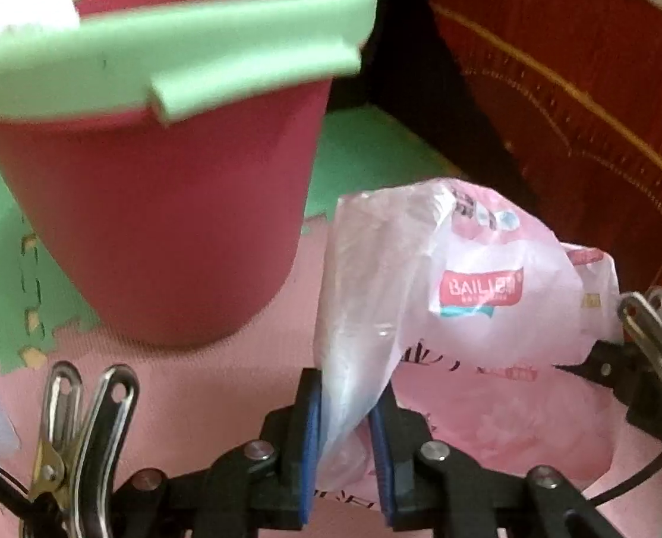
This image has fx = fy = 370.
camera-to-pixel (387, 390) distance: 10.4 cm
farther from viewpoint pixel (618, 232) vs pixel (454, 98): pixel (454, 98)
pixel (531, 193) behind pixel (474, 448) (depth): 25.7 cm
